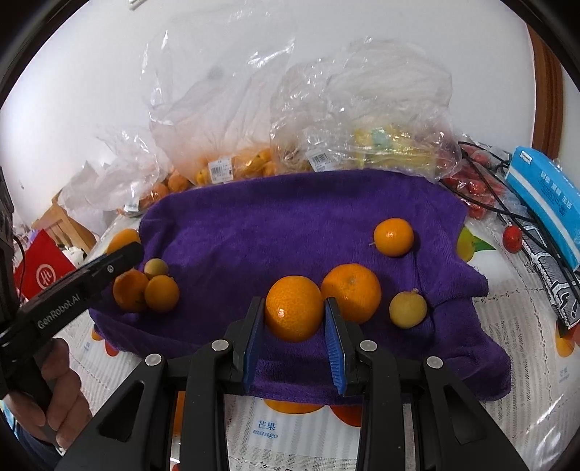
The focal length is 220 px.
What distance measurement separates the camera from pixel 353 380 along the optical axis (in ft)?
0.21

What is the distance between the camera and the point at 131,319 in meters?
0.18

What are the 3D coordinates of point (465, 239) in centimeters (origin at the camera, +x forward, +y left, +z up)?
(17.1, -16.7, 0.7)

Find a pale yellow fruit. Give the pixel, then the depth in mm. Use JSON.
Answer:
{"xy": [408, 310], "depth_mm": 123}

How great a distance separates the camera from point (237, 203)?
26.9 cm

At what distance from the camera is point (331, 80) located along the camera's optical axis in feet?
0.55

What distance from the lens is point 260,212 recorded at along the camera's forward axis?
0.26 meters

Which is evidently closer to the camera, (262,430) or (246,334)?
(246,334)

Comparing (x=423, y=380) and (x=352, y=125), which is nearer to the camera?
(x=423, y=380)

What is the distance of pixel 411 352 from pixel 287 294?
0.09 meters

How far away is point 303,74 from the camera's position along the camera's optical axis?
16.8 centimetres

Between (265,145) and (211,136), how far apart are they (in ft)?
0.27

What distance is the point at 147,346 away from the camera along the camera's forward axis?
12.6 cm

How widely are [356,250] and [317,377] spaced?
11.8 centimetres

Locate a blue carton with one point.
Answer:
(544,203)

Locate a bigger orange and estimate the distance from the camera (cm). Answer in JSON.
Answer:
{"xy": [352, 292], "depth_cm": 13.2}

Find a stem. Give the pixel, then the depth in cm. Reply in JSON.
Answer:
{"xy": [372, 244], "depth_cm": 19.1}

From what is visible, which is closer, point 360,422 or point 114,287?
point 360,422

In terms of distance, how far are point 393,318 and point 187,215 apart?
0.908 ft

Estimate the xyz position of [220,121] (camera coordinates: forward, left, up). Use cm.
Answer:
(24.4, 9.6, 16.2)

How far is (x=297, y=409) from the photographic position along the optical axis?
0.373 feet
